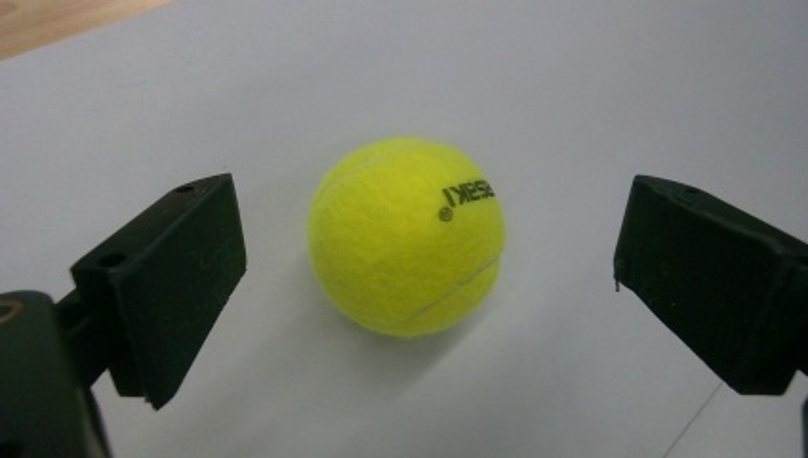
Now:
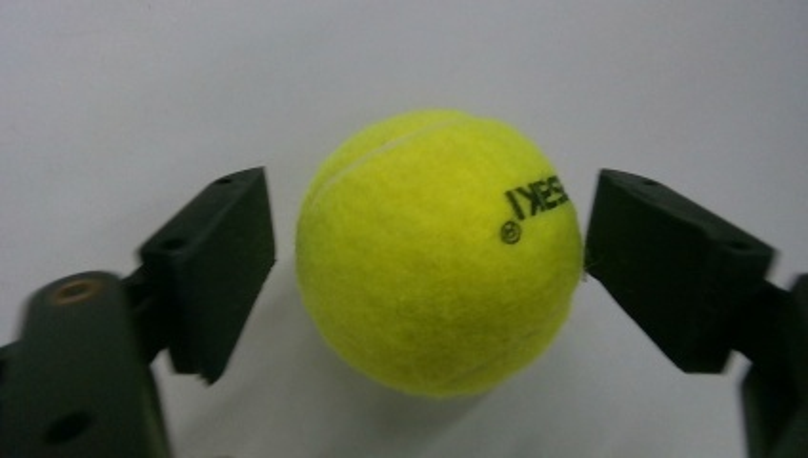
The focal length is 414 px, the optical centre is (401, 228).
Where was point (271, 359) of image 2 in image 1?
[288, 322]
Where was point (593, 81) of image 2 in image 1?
[539, 109]
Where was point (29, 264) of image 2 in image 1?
hidden
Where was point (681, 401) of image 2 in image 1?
[603, 354]
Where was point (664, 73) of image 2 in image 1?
[597, 102]
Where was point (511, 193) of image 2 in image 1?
[446, 190]
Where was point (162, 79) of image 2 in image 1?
[202, 115]
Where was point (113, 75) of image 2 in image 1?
[165, 113]
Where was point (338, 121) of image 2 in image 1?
[336, 145]
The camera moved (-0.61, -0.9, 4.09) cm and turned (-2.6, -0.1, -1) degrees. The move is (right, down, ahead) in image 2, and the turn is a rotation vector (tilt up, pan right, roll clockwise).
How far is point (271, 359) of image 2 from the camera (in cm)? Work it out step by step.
Same point in image 1: (288, 322)
Lens distortion: small
Without the rotation = (288, 322) rotated by (2.6, 0.1, 1) degrees = (288, 300)
Disparity in y = 300 − 359 = -59 px
Pixels from centre = 300 − 228 = 72 px
Depth = (focal length × move down − pixels from centre × move ahead) ÷ disparity = (414 × (-0.9) − 72 × 4.09) ÷ (-59) = (-372.6 − 294.48) ÷ (-59) = -667.08 ÷ (-59) = 11.3 cm
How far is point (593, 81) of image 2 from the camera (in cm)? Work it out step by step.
Same point in image 1: (539, 109)
Lens distortion: small
Without the rotation = (539, 109) rotated by (2.6, 0.1, 1) degrees = (544, 91)
Disparity in x = 544 − 593 = -49 px
Pixels from centre = 544 − 401 = 143 px
Depth = (focal length × move right − pixels from centre × move ahead) ÷ disparity = (414 × (-0.61) − 143 × 4.09) ÷ (-49) = (-252.54 − 584.87) ÷ (-49) = -837.41 ÷ (-49) = 17.1 cm
